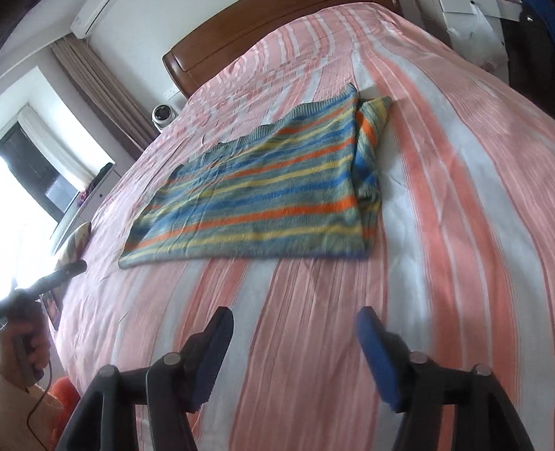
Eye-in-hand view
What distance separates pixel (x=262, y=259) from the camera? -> 0.184 m
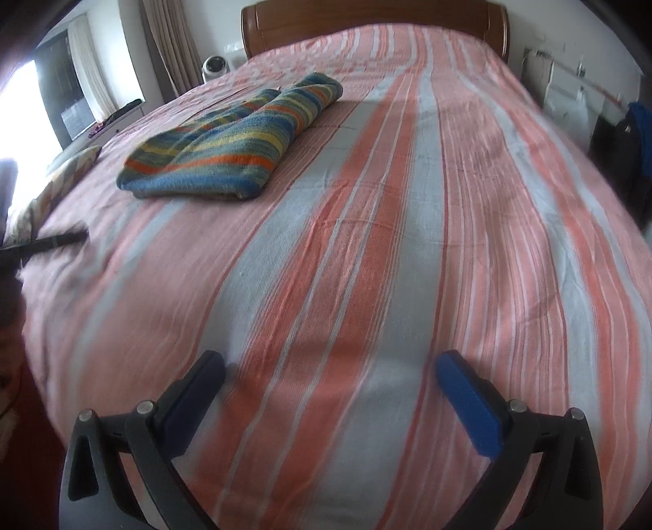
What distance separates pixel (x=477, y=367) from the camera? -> 0.091 m
